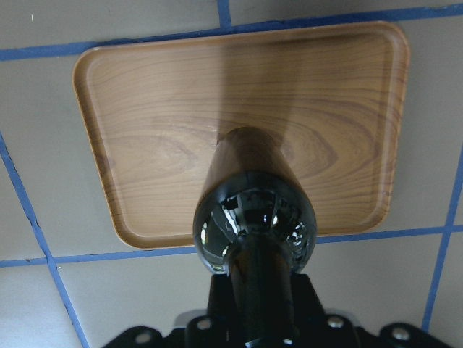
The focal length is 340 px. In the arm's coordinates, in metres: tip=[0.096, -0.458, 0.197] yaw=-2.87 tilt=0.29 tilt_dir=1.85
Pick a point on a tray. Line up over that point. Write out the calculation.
Tray: pixel (322, 88)
Spot straight below the gripper: (244, 150)
Error right in the picture ~ 0.076 m
Error up in the picture ~ 0.062 m
Picture right, in the arm's axes = (cos(yaw), sin(yaw)) = (cos(-2.87), sin(-2.87)) = (-0.963, -0.268)
Picture up, in the arm's axes = (-sin(yaw), cos(yaw)) = (0.268, -0.963)
Move = error right * picture right + error up * picture up = 0.076 * (-0.963, -0.268) + 0.062 * (0.268, -0.963) = (-0.057, -0.080) m
New position = tip + move = (0.096, -0.458) + (-0.057, -0.080) = (0.039, -0.538) m
Distance to move = sqrt((-0.057)**2 + (-0.080)**2) = 0.098 m
Already lined up (within 0.02 m)? 0.098 >= 0.02, so no
